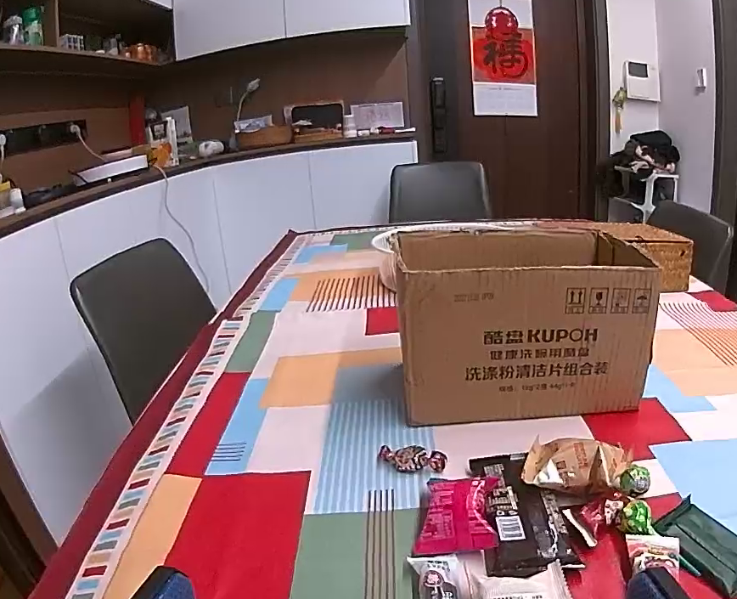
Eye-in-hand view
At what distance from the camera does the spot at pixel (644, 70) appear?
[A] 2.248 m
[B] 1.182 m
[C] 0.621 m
A
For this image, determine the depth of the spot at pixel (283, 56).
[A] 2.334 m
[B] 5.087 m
A
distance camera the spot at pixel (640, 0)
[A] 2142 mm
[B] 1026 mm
A
